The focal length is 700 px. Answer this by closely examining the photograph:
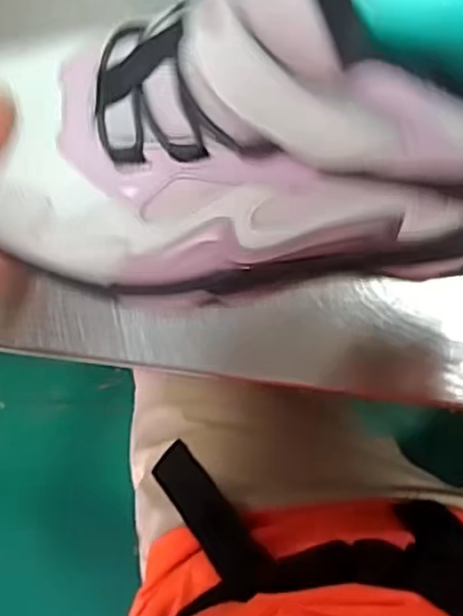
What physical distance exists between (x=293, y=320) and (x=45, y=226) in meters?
0.12

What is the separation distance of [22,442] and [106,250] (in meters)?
0.97

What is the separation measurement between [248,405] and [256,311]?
22.9cm

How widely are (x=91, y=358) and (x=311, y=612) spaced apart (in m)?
0.16

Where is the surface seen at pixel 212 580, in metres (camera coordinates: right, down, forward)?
(-0.011, 0.165, 0.449)

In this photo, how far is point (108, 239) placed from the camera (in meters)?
0.26

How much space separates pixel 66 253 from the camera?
0.27 m

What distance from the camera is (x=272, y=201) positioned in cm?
23.1

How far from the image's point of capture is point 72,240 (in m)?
0.26

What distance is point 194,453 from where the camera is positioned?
528mm

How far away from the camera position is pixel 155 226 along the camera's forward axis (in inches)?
9.80

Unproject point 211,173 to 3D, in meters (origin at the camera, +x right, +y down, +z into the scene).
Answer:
(-0.007, -0.044, 0.225)

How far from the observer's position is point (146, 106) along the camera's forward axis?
223 mm

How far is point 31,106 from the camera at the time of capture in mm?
250

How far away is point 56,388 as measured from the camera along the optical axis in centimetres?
118.4

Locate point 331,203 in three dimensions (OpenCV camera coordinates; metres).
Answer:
(0.033, -0.035, 0.229)
